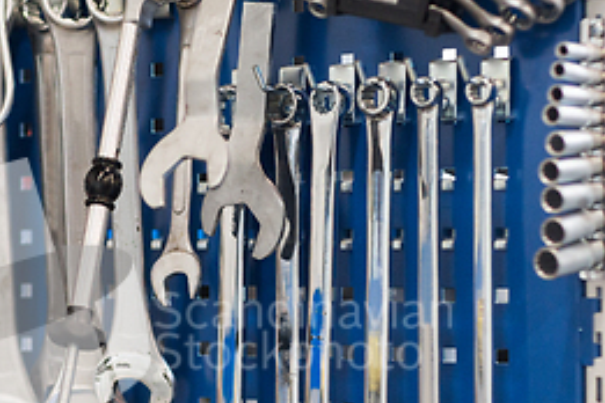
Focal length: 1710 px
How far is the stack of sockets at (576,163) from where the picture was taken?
110.1 cm
